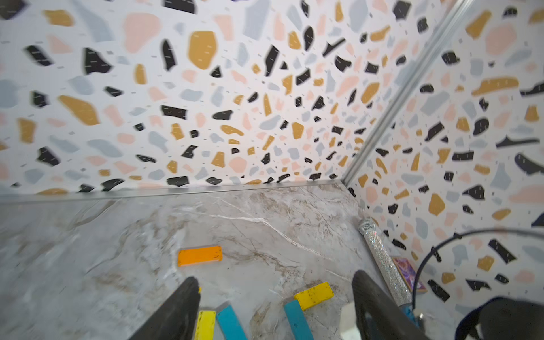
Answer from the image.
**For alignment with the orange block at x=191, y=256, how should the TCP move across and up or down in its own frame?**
15.8 centimeters left, 22.6 centimeters down.

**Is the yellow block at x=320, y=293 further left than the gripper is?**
No.

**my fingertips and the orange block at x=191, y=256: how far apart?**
35.2 centimeters.

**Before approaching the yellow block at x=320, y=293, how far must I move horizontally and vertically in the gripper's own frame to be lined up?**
11.2 centimeters right, 30.9 centimeters down.

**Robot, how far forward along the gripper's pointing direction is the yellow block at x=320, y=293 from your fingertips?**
20.0 centimeters.

